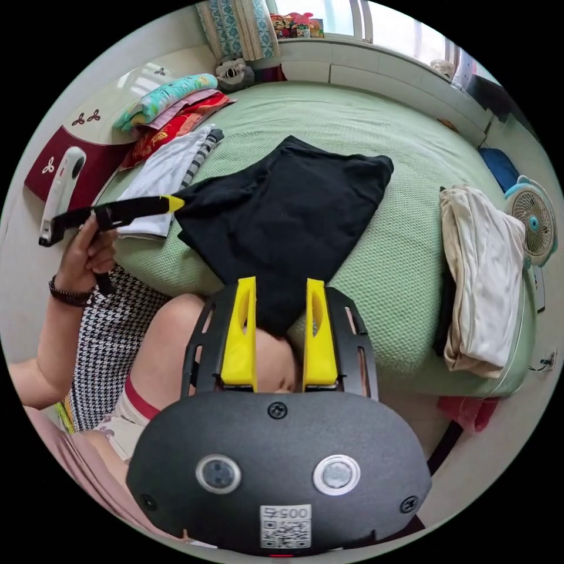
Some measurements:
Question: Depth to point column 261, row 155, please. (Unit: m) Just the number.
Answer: 0.337

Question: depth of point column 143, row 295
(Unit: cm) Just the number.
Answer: 56.8

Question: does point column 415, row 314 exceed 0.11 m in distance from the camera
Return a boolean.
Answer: True

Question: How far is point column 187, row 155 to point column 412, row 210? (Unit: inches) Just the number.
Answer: 21.7

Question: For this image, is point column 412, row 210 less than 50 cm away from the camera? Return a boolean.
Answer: True

